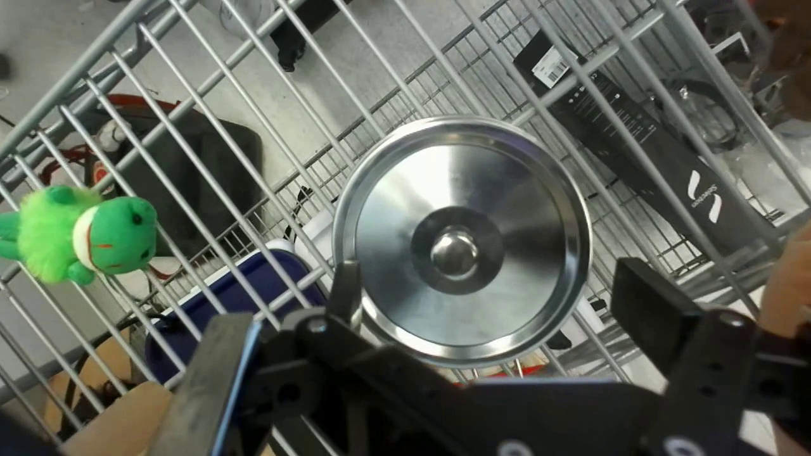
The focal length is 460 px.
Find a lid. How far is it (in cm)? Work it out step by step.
Location: (405, 279)
Opposite edges: (346, 185), (578, 295)
Size in the image = √((578 - 346)² + (295 - 185)²) = 257 px
Physical size ≈ 10.4 cm
Distance = focal length × physical size / size in the image = 460 × 10.4 / 257 = 18.6 cm
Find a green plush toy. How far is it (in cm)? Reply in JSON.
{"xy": [89, 235], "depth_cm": 21.3}
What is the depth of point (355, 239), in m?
0.196
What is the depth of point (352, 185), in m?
0.189
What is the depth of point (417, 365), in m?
0.093
